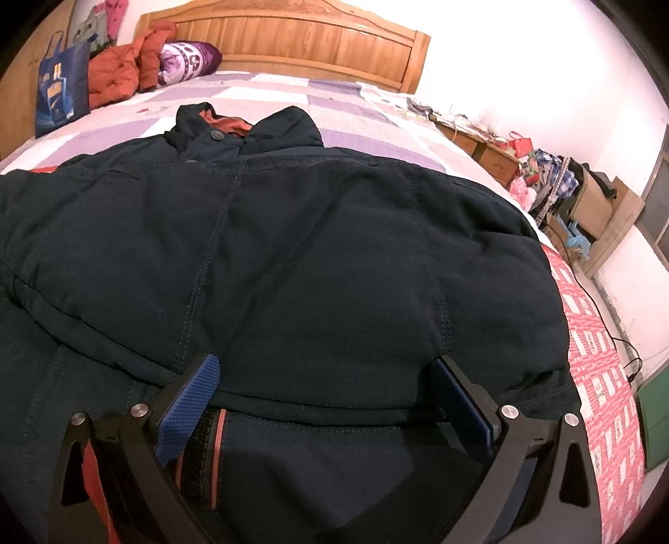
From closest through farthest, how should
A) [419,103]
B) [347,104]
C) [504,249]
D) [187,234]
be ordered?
1. [187,234]
2. [504,249]
3. [347,104]
4. [419,103]

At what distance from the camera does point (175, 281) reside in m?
0.12

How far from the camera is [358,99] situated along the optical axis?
3.531 feet

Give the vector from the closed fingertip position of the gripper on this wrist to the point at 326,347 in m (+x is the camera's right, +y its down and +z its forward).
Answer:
(-0.002, -0.008, -0.019)

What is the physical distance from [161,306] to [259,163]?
0.409 ft

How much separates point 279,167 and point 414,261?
0.11m

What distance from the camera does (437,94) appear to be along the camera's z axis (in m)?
1.34

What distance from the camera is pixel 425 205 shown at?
16.6 centimetres

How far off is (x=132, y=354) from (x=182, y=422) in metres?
0.06

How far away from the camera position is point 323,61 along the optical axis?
3.926 ft

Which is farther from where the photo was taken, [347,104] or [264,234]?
[347,104]

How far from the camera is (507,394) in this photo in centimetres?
10.7

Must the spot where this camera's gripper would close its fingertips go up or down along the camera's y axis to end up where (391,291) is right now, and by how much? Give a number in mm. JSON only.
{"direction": "up", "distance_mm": 32}

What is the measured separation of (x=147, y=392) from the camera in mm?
98

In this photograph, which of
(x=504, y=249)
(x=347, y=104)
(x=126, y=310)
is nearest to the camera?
(x=126, y=310)

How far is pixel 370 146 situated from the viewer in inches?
17.89

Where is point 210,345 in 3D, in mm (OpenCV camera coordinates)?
(-57, 30, 111)

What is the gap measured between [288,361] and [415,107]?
170.5 cm

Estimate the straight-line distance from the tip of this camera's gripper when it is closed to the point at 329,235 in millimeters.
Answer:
63

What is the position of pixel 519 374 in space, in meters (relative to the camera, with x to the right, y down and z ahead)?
(0.103, 0.050, 0.105)

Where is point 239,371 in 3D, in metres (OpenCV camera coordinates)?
(-0.041, 0.041, 0.107)

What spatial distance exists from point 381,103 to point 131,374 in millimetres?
1521

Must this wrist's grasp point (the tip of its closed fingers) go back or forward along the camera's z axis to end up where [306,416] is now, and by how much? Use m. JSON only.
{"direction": "back", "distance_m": 0.028}

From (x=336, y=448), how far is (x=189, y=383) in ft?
0.22

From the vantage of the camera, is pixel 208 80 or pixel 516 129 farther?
pixel 516 129

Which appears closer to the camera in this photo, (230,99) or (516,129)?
(230,99)

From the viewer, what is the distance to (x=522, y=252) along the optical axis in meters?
0.15
